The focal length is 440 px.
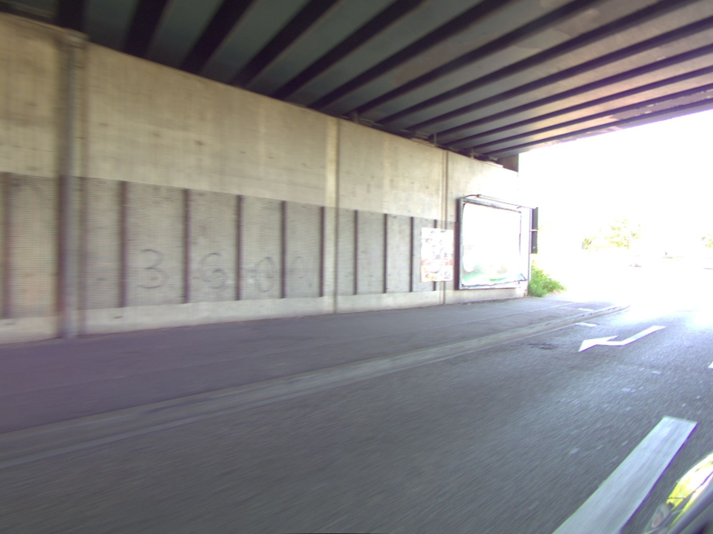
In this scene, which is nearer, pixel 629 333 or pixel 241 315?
pixel 241 315

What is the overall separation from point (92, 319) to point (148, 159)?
2703mm

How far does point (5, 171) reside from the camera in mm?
6004

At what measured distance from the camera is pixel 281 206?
30.4 feet

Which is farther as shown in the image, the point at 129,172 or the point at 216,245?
the point at 216,245

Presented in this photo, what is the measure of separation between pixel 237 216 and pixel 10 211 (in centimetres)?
363

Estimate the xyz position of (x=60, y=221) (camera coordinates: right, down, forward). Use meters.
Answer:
(-4.51, -0.67, 6.53)

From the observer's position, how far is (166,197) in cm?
760

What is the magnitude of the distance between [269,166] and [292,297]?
106 inches

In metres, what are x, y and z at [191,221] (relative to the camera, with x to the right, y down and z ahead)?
(-3.01, -0.81, 7.94)

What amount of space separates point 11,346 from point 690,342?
1122 centimetres

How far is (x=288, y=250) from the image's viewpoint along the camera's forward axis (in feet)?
30.9

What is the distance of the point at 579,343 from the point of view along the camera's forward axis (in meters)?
8.30

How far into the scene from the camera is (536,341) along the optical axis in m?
8.61

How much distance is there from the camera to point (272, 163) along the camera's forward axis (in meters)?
9.08

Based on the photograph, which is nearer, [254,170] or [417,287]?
[254,170]

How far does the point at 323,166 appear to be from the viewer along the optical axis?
10.0 m

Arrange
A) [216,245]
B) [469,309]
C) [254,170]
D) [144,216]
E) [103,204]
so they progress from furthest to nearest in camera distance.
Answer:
[469,309], [254,170], [216,245], [144,216], [103,204]

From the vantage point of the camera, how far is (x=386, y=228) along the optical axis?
11499 millimetres

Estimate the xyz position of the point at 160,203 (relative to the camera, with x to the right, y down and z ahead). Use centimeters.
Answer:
(-341, -107, 752)

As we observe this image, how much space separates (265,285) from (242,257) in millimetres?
763

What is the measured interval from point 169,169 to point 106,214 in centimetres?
130

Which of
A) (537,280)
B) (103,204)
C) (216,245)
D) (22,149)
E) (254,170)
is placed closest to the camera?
(22,149)
